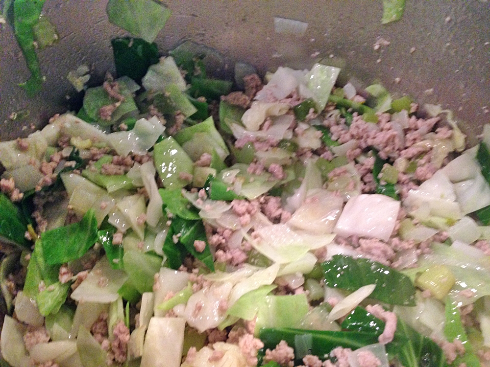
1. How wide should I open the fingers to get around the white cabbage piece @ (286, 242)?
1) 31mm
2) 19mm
2
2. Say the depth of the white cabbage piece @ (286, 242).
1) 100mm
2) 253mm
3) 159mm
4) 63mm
2
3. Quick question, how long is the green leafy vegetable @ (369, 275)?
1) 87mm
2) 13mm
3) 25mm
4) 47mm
4
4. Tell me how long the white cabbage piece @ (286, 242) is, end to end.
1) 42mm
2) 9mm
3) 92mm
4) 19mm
1
